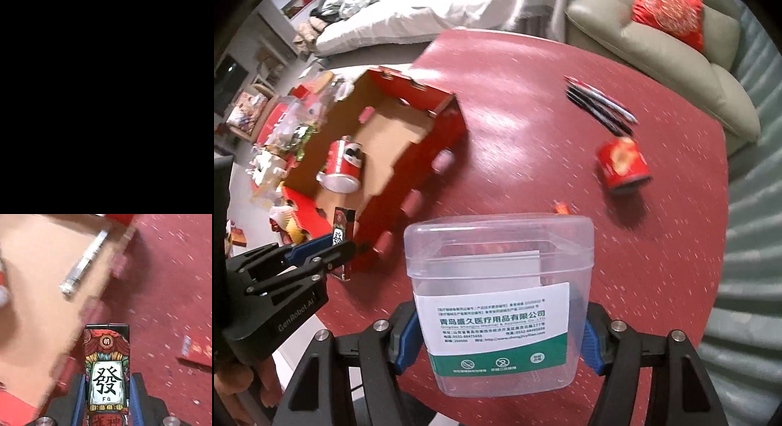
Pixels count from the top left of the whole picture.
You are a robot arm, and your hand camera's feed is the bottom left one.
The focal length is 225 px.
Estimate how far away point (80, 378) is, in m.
0.113
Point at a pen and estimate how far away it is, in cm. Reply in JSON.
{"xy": [84, 261], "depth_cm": 27.4}
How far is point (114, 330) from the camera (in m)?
0.119
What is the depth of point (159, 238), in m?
0.302
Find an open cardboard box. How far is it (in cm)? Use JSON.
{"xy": [24, 258], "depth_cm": 27.5}
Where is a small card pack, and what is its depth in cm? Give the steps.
Pixel: (107, 378)
Endpoints: (85, 381), (129, 381)
Size in the image = 129 - 85 = 44 px
Actual size: about 2.4 cm
Distance from the camera = focal length * actual size / size in the image = 225 * 2.4 / 44 = 12.3 cm
